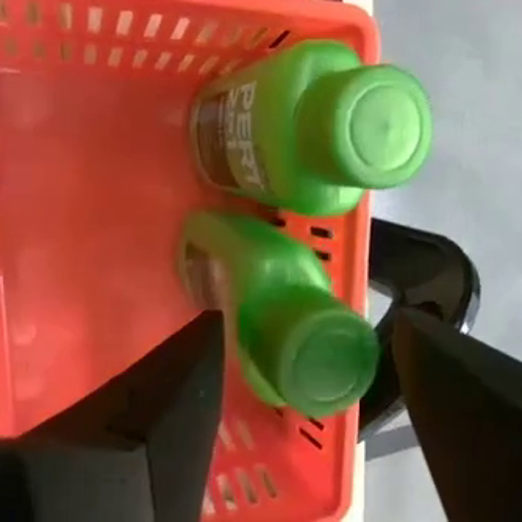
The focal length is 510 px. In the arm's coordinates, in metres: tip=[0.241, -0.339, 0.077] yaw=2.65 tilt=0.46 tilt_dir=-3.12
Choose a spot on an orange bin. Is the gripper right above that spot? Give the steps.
Orange bin: at (42, 60)
Spot straight below the gripper: (318, 326)
Offset right in the image ≈ -0.052 m
Offset up in the image ≈ 0.066 m
Image right, in the arm's axes = (cos(yaw), sin(yaw)) = (cos(2.65), sin(2.65)) = (-0.882, 0.472)
Image up, in the arm's axes = (-sin(yaw), cos(yaw)) = (-0.472, -0.882)
Move = offset right × image right + offset up × image up = -0.052 × (-0.882, 0.472) + 0.066 × (-0.472, -0.882) = (0.015, -0.083) m
Goal = tip + move = (0.241, -0.339) + (0.015, -0.083) = (0.256, -0.422) m
Length of the move = √(0.015² + (-0.083)²) = 0.084 m
Lined up (within 0.02 m)? 0.084 ≥ 0.02, so no
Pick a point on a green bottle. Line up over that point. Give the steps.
Green bottle: at (253, 277)
Spot straight below the gripper: (318, 326)
Offset right in the image ≈ -0.009 m
Offset up in the image ≈ 0.009 m
Image right, in the arm's axes = (cos(yaw), sin(yaw)) = (cos(2.65), sin(2.65)) = (-0.882, 0.472)
Image up, in the arm's axes = (-sin(yaw), cos(yaw)) = (-0.472, -0.882)
Move = offset right × image right + offset up × image up = -0.009 × (-0.882, 0.472) + 0.009 × (-0.472, -0.882) = (0.004, -0.012) m
Goal = tip + move = (0.241, -0.339) + (0.004, -0.012) = (0.245, -0.351) m
Length of the move = √(0.004² + (-0.012)²) = 0.013 m
Lined up before moving (within 0.02 m)? 0.013 < 0.02, so yes
